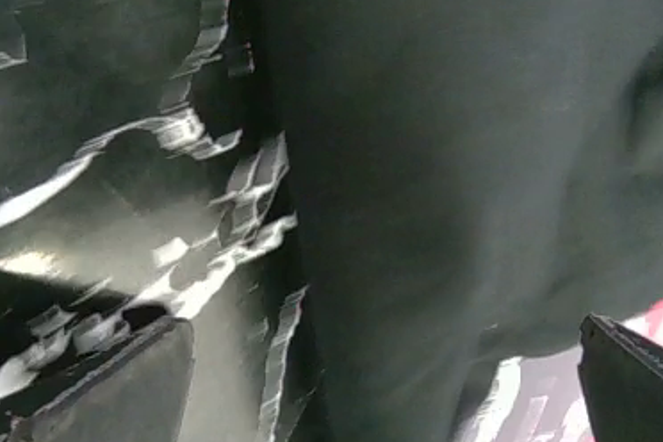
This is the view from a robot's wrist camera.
> How far should the hand move laterally to line up with the black cloth at pixel x=526, y=9? Use a full sentence.
The TCP must translate sideways to align with the black cloth at pixel x=526, y=9, by 0.033m right.
> At what distance from the camera does the black cloth at pixel x=526, y=9 appear? Use a full sentence.
The distance between the lens and the black cloth at pixel x=526, y=9 is 0.152m.
